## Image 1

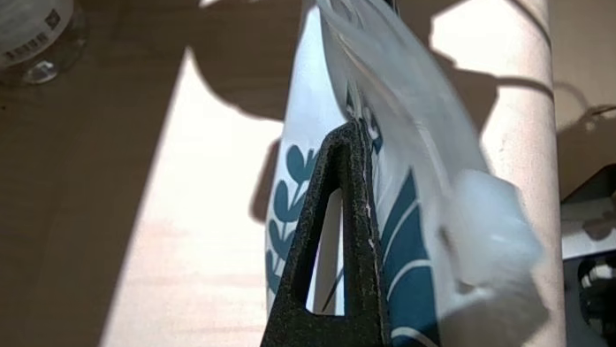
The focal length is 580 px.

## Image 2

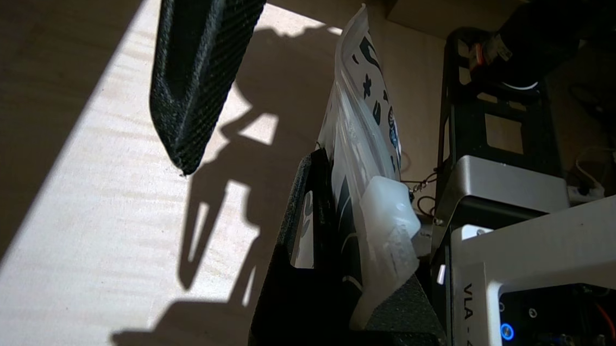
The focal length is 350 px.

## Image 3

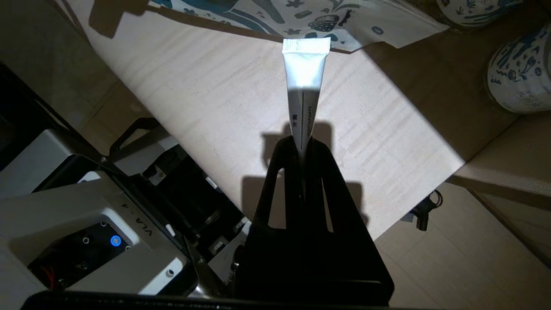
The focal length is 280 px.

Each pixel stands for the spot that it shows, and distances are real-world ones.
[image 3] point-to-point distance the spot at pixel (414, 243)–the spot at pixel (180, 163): 939 millimetres
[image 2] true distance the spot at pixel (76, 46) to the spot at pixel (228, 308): 199 millimetres
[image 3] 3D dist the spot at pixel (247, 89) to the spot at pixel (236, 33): 57 millimetres
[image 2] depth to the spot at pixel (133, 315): 182 millimetres
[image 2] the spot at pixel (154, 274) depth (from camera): 193 millimetres
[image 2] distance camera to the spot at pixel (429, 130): 1316 millimetres
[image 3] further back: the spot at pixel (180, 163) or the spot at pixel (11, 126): The spot at pixel (180, 163)
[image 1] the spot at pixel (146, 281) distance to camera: 276 millimetres
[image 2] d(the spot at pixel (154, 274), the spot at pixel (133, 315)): 23 millimetres
